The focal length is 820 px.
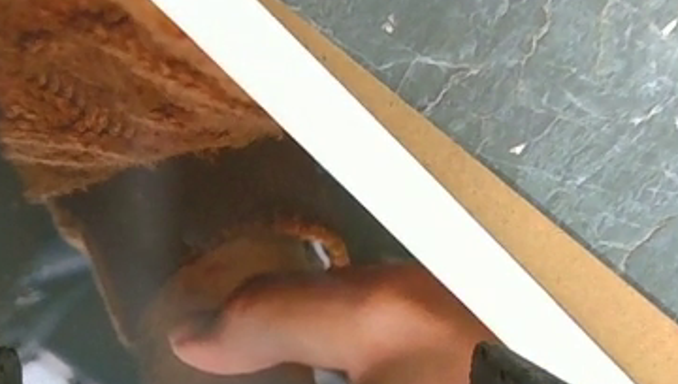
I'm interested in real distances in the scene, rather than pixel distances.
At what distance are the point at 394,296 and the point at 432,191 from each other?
0.092 ft

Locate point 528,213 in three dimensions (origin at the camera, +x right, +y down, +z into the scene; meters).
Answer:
(0.045, 0.006, 0.201)

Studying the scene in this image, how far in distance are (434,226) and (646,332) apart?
6.2cm

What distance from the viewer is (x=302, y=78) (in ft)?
0.613

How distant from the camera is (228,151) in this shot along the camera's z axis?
19.1 centimetres

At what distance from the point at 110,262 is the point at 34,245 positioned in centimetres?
1.9

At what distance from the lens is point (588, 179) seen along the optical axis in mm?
202

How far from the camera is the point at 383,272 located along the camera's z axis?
201 mm

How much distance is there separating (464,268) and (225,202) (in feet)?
0.198

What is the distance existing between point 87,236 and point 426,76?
0.090 metres

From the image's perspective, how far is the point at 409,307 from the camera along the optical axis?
20.5 centimetres

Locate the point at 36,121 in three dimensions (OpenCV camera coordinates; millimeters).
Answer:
(-71, -17, 187)

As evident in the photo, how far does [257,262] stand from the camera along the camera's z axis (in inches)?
7.86

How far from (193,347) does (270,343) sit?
2.0 cm

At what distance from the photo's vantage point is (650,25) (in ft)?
0.632

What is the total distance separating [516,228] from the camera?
20.2cm

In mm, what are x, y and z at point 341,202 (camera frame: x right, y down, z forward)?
(0, 3, 196)

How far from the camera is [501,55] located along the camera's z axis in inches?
7.60
